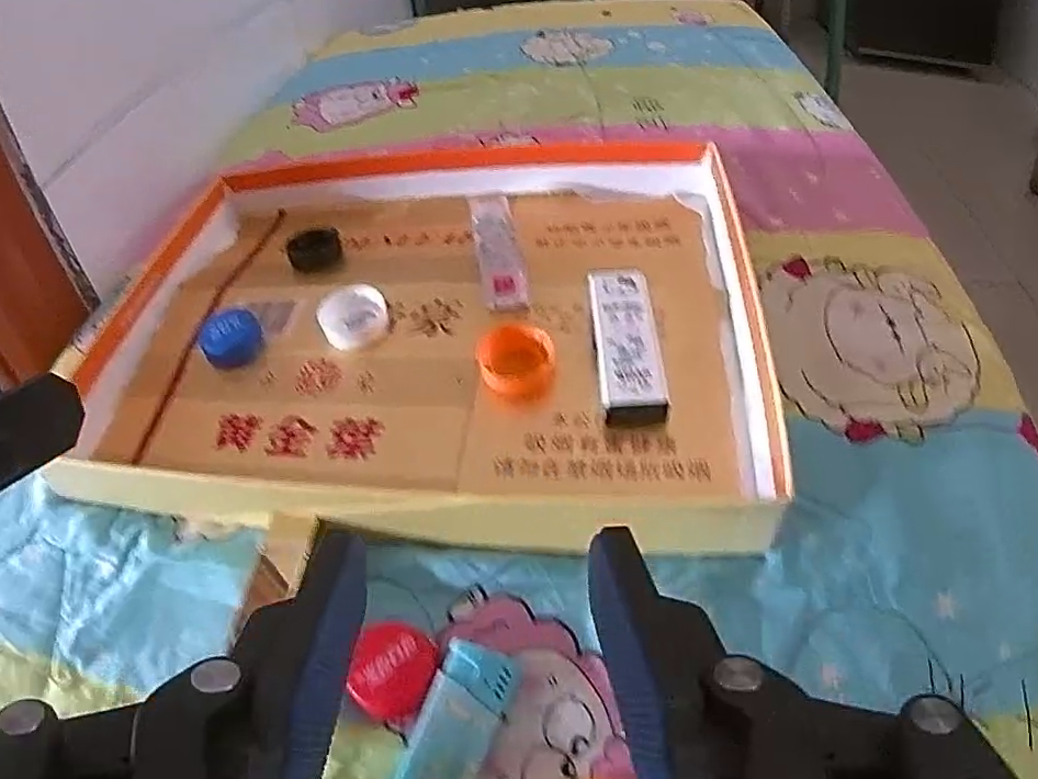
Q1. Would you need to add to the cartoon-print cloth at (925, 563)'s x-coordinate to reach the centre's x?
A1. no

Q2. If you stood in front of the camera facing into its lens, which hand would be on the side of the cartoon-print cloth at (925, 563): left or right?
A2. left

